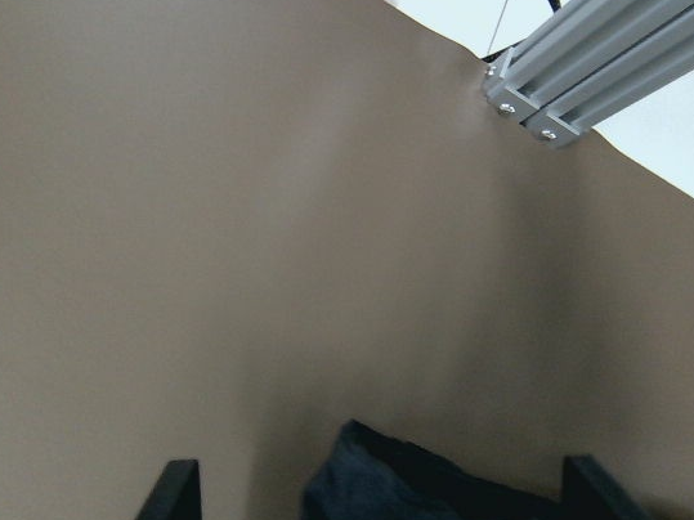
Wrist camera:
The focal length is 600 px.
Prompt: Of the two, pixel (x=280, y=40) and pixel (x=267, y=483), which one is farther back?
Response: pixel (x=280, y=40)

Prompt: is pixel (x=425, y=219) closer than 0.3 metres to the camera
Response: nope

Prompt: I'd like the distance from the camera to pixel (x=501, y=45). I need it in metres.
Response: about 0.531 metres

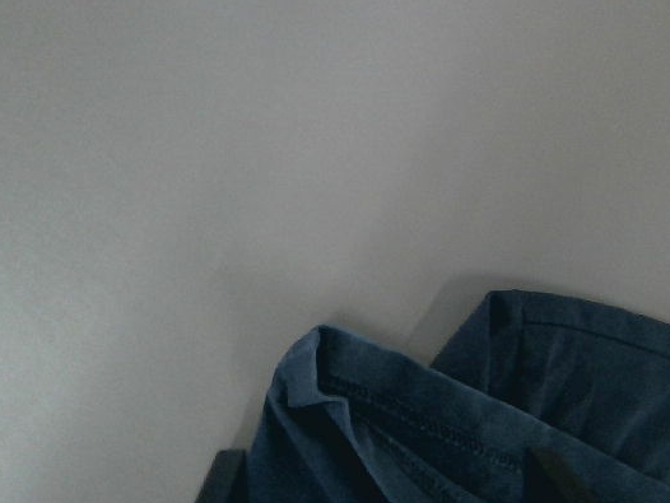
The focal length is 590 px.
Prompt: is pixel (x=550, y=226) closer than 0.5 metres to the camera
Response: yep

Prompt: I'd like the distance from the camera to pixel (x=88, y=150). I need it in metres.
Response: about 0.214 metres

